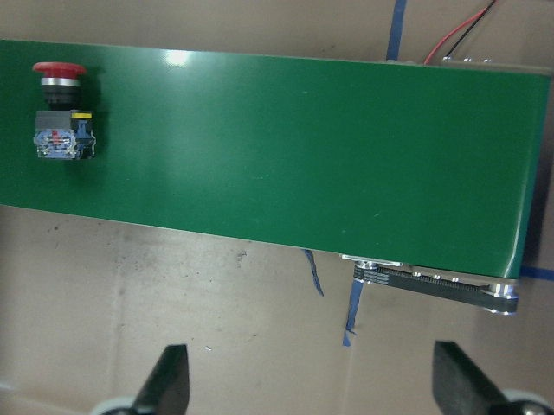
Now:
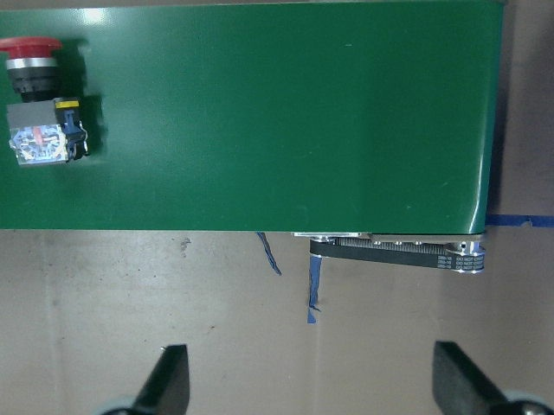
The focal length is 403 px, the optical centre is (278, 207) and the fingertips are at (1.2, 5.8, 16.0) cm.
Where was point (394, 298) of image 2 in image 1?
[428, 333]
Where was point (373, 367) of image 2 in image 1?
[400, 397]
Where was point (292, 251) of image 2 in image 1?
[336, 274]
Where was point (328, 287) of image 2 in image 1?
[366, 314]
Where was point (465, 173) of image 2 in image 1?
[505, 222]
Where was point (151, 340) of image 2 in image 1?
[198, 339]
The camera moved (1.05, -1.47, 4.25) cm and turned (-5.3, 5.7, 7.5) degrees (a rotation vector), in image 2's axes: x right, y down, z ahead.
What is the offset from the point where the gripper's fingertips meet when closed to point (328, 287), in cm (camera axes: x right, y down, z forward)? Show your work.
Match in image 1: (366, 314)
Lens distortion: small
With the camera's turn undone = (366, 314) rotated by (5.3, -5.7, -7.5) degrees = (334, 264)
Parallax in y = 264 - 287 = -23 px
Pixels from centre = 264 - 207 = 57 px
Depth = (focal length * move down - pixels from centre * move ahead) / parallax = (403 * (-1.47) - 57 * 4.25) / (-23) = (-592.41 - 242.25) / (-23) = -834.66 / (-23) = 36.3 cm
Right of the camera = (x - centre x) * depth / focal length = (328 - 278) * 36.3 / 403 = 4.5 cm
Down from the camera = (y - centre y) * depth / focal length = (287 - 207) * 36.3 / 403 = 7.2 cm
Offset = (right, down, depth) - fingertips = (4.5, 7.2, 36.3) - (1.2, 5.8, 16.0) = (3.3, 1.4, 20.3) cm
Would closing now pinch that exact spot? no
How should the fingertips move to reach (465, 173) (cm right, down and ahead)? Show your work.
Match in image 1: (505, 222)
Lens distortion: small
With the camera's turn undone = (505, 222) rotated by (5.3, -5.7, -7.5) degrees = (453, 159)
Parallax in y = 159 - 173 = -14 px
Pixels from centre = 159 - 207 = -48 px
Depth = (focal length * move down - pixels from centre * move ahead) / parallax = (403 * (-1.47) - (-48) * 4.25) / (-14) = (-592.41 - (-204)) / (-14) = -388.41 / (-14) = 27.7 cm
Right of the camera = (x - centre x) * depth / focal length = (465 - 278) * 27.7 / 403 = 12.9 cm
Down from the camera = (y - centre y) * depth / focal length = (173 - 207) * 27.7 / 403 = -2.3 cm
Offset = (right, down, depth) - fingertips = (12.9, -2.3, 27.7) - (1.2, 5.8, 16.0) = (11.7, -8.1, 11.7) cm
Would closing now pinch that exact spot? no
